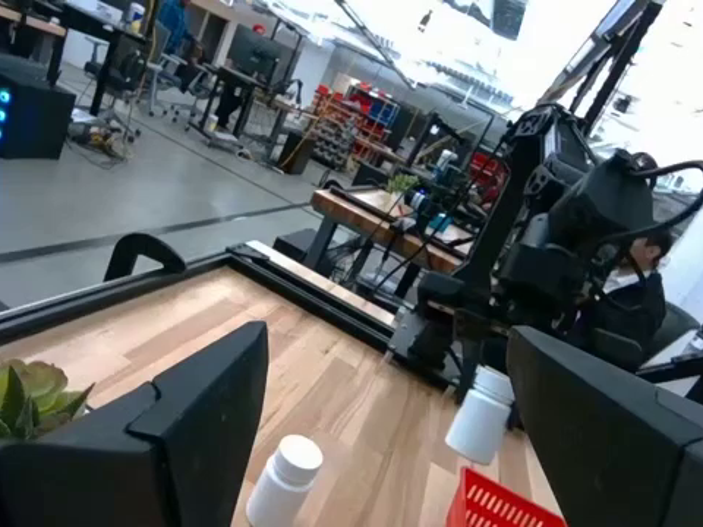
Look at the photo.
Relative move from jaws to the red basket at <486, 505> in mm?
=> Right: 118 millimetres, down: 311 millimetres, forward: 249 millimetres
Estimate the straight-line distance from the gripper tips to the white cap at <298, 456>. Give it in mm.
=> 282 millimetres
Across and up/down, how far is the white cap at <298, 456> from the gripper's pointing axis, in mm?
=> Left: 51 millimetres, down: 201 millimetres
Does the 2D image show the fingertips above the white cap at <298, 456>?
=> Yes
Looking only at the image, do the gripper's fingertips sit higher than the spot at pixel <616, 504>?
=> Yes
